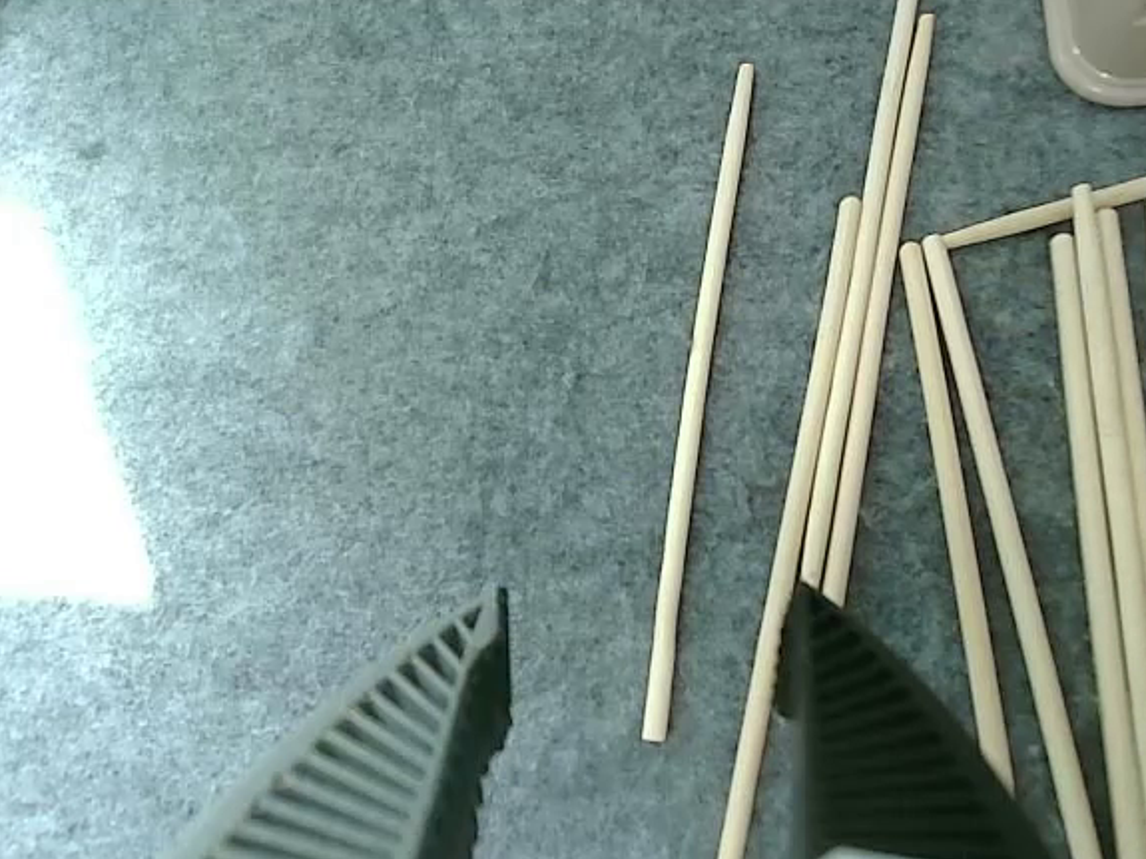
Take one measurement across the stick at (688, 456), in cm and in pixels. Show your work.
True size ≈ 19.3 cm
Opposite edges: (651, 741), (740, 67)
Size in the image = √((740 - 651)² + (741 - 67)²) = 680 px
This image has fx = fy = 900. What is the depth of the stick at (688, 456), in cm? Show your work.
Depth = focal length · true size / size in the image = 900 · 19.3 / 680 = 25.5 cm
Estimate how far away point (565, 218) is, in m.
0.27
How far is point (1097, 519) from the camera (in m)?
0.22
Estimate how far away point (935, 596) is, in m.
0.22
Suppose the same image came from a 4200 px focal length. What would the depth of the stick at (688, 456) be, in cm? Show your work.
Depth = focal length · true size / size in the image = 4200 · 19.3 / 680 = 119.2 cm
